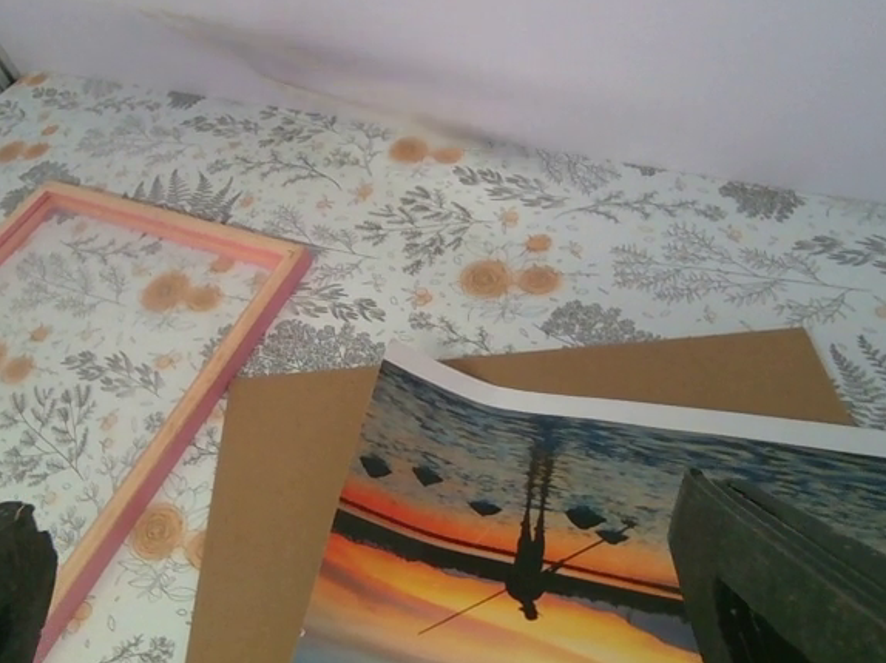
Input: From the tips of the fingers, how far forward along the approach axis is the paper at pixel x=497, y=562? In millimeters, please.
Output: 216 mm
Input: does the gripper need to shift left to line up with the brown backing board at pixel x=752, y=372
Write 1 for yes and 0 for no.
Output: 0
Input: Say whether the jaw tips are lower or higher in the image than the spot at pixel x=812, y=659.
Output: higher
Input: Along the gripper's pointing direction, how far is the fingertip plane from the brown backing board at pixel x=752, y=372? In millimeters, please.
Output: 304 mm
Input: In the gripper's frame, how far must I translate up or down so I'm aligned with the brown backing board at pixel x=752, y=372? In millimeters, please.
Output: down: 154 mm
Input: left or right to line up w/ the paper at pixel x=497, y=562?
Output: right
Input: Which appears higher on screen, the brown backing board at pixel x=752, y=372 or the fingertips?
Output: the brown backing board at pixel x=752, y=372
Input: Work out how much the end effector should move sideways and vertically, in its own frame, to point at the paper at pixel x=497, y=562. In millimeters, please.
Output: right: 80 mm, down: 233 mm
